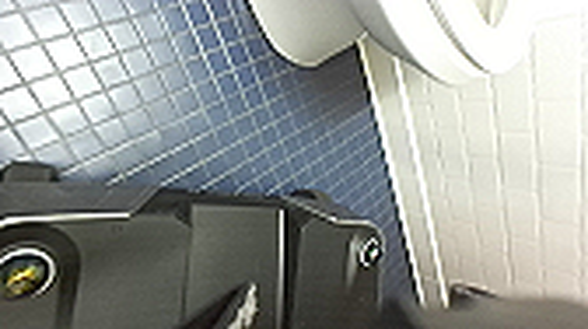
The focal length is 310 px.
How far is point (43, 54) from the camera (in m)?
0.532
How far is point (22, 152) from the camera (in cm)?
53.0
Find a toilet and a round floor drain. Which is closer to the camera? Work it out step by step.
Toilet: pixel (460, 36), depth ≈ 42.8 cm
Round floor drain: pixel (26, 264), depth ≈ 30.6 cm
Depths: 30.6 < 42.8
Answer: round floor drain
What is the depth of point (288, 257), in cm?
56.3
